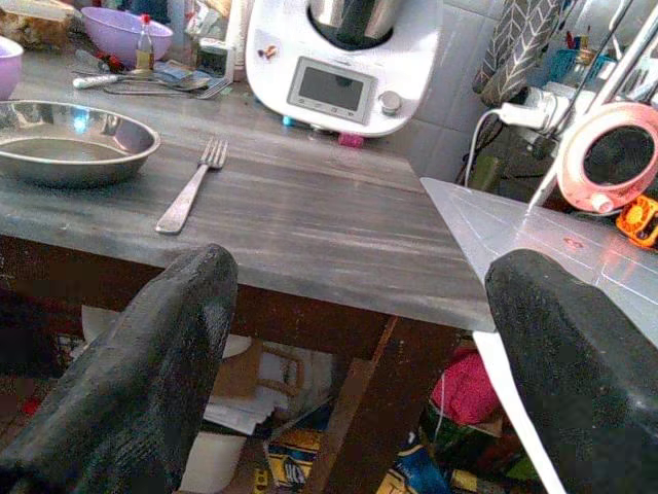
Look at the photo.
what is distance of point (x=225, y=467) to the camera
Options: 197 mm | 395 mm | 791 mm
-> 791 mm
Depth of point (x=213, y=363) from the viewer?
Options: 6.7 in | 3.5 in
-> 3.5 in
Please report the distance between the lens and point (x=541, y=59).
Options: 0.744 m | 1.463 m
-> 0.744 m
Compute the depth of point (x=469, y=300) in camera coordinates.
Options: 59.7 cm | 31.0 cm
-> 31.0 cm
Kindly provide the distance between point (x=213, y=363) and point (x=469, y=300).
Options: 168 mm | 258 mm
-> 258 mm
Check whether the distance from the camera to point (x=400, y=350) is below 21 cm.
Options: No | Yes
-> No
